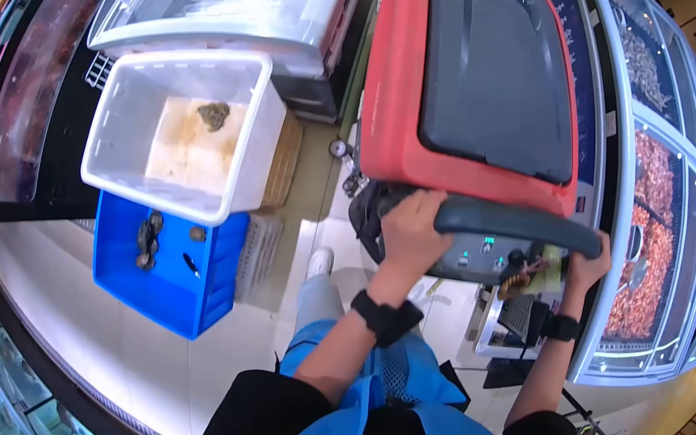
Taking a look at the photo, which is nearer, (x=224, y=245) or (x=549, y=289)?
(x=549, y=289)

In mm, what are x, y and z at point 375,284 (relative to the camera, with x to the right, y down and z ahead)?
(32, 78, 323)

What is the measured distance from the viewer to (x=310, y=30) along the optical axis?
2.053 ft

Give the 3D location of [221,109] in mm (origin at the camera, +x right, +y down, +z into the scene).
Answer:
(-468, -402, 931)

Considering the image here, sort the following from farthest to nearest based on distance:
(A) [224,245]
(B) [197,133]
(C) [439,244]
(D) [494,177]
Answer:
(B) [197,133] → (A) [224,245] → (D) [494,177] → (C) [439,244]

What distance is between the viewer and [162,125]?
0.938 meters

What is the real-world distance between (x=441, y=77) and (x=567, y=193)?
1.040ft

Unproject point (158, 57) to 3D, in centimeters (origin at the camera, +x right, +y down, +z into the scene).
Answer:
(-60.6, -51.3, 65.4)

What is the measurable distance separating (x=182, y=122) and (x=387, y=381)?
1133 mm

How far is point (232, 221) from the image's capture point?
854mm

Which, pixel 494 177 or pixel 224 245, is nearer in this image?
pixel 494 177

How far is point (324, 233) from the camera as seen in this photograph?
124.4 cm

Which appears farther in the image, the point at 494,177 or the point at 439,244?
the point at 494,177

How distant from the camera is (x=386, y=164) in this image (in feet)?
1.541

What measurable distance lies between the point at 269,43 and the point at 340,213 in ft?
2.524

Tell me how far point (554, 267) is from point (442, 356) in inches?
42.33

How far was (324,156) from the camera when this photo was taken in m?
1.208

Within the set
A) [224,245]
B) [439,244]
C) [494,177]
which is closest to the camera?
[439,244]

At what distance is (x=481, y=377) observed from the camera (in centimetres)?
127.9

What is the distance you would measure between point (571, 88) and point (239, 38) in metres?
0.792

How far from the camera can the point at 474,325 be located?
125.9 centimetres

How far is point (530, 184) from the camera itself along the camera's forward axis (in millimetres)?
406

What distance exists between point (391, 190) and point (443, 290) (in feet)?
3.149
